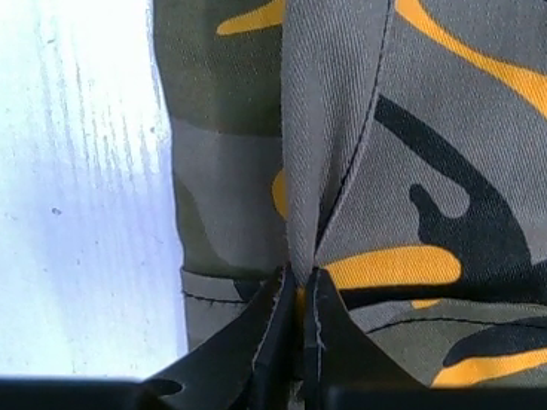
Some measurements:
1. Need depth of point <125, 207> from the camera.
17.4 cm
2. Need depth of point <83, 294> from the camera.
18.5 cm
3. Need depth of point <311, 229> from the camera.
15.5 cm
